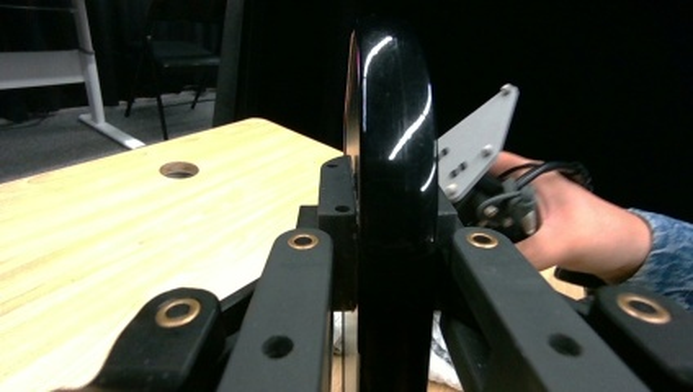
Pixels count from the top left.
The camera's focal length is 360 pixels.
Input: Which is closer to where the photo was taken from, the tray near (391, 164) or the spot at pixel (669, 106)?
Output: The tray near (391, 164) is closest.
Input: Which is closer to where the photo was taken from, the spot at pixel (164, 226) or the spot at pixel (84, 312)?
Output: The spot at pixel (84, 312) is closest.
Input: Which is closer to where the photo was taken from, the spot at pixel (244, 273) or the spot at pixel (545, 208)?
Output: The spot at pixel (545, 208) is closest.
Input: Which is closer to where the photo was taken from, the spot at pixel (228, 134) or the spot at pixel (411, 244)?
Output: The spot at pixel (411, 244) is closest.
Input: I need the actual distance from the tray near (391, 164) to the spot at pixel (411, 244), not the on-screen one.
Output: I'd say 17 mm.
